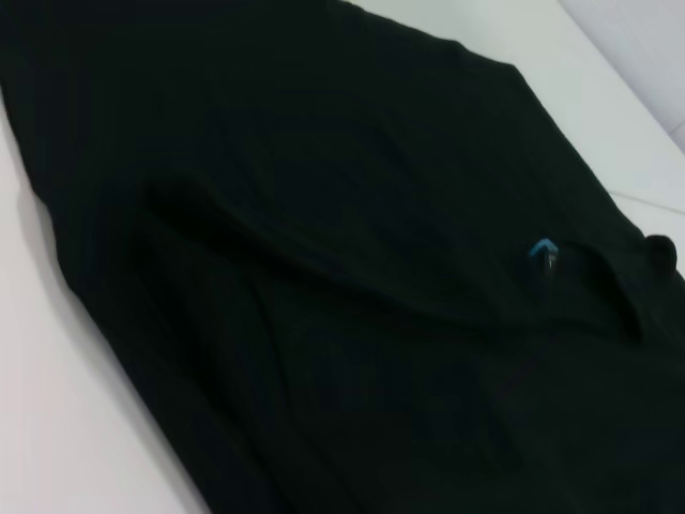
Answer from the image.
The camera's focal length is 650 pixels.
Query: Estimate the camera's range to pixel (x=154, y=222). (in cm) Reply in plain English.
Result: The distance from the camera to pixel (x=154, y=222) is 24.8 centimeters.
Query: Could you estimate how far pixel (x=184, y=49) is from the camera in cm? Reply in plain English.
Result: Pixel (x=184, y=49) has a depth from the camera of 33.4 centimeters.
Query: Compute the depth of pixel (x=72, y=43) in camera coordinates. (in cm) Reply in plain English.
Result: Pixel (x=72, y=43) is at a depth of 28.7 centimeters.
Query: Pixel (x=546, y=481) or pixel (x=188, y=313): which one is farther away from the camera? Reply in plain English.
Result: Of the pair pixel (x=546, y=481) and pixel (x=188, y=313), the one farther out is pixel (x=546, y=481).
